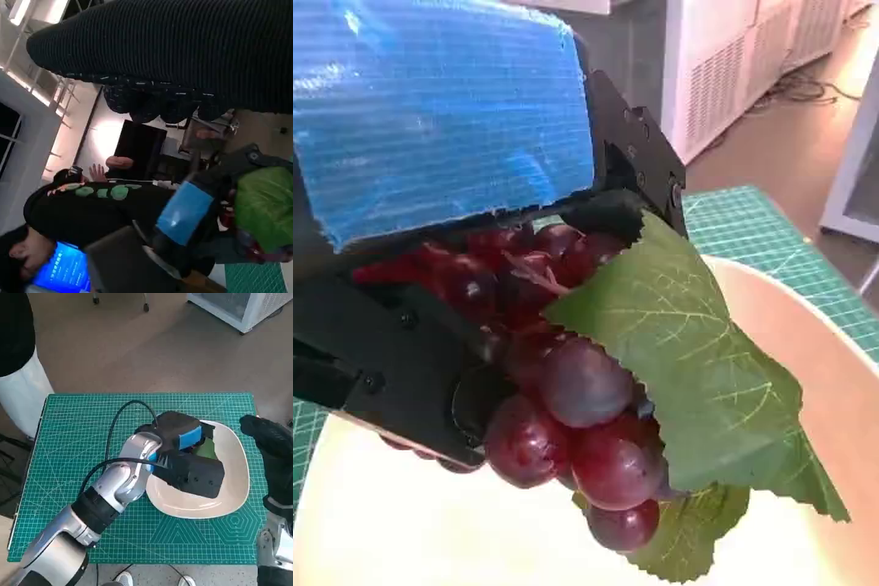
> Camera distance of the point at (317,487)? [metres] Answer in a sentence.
The distance between the camera and the point at (317,487) comes out to 0.17 m.
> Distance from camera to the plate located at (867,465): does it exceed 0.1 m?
yes
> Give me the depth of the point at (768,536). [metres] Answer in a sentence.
From the lens, the point at (768,536) is about 0.20 m away.
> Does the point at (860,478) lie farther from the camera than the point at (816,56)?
no
